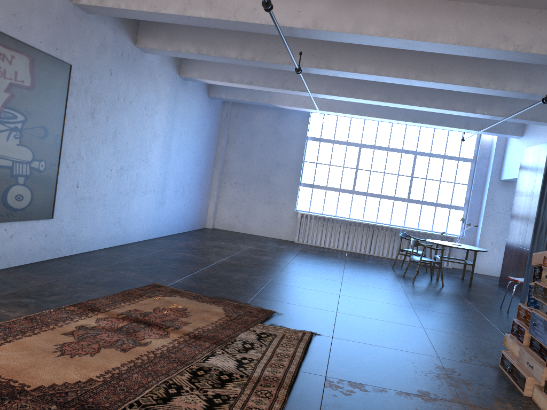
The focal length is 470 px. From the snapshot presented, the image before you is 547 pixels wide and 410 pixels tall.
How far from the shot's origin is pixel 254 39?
306 inches

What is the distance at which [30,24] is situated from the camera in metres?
5.55

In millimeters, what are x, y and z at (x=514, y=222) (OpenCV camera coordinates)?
(4921, 156, 10531)

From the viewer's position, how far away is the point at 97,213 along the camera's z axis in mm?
7672

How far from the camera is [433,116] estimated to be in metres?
11.3

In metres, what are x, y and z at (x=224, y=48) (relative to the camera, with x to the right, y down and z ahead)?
(-1.16, -2.76, 7.85)

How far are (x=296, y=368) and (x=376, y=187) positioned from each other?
9.75 m

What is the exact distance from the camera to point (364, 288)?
26.3ft

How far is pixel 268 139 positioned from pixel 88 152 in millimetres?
6804

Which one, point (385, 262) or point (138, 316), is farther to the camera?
point (385, 262)

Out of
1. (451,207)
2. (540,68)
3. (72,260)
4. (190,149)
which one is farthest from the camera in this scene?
(451,207)

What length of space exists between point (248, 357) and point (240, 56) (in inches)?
213

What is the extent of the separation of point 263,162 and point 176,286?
7.71m

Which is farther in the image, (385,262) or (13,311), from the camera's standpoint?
(385,262)

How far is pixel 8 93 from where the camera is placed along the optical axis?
5.37 m

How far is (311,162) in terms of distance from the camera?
13.4 metres

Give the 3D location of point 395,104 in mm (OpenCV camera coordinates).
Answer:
(2039, -2235, 9523)

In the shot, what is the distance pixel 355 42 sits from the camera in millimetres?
6105

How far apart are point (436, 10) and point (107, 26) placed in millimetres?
4762

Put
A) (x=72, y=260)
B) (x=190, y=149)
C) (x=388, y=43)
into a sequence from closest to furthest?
1. (x=388, y=43)
2. (x=72, y=260)
3. (x=190, y=149)

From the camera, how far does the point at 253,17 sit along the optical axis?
5.93 m

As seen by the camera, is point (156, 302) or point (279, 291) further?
point (279, 291)

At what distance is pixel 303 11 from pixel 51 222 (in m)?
4.40
